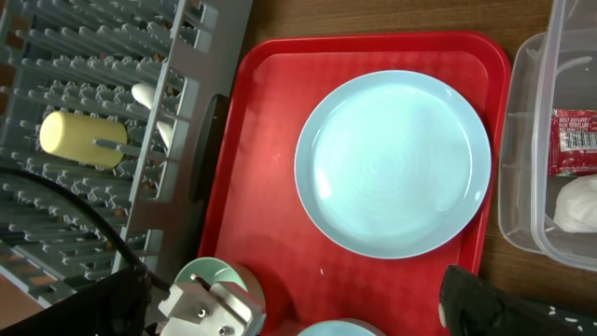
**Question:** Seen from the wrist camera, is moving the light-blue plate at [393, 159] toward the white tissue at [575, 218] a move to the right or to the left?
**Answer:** right

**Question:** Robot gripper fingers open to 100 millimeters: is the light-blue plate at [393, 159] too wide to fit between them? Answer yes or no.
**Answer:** yes

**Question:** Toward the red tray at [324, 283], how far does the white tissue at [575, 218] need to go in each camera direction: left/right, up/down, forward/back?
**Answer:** left by 172 millimeters, down by 86 millimeters, forward by 105 millimeters

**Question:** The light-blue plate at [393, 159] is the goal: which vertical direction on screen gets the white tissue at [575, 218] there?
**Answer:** up

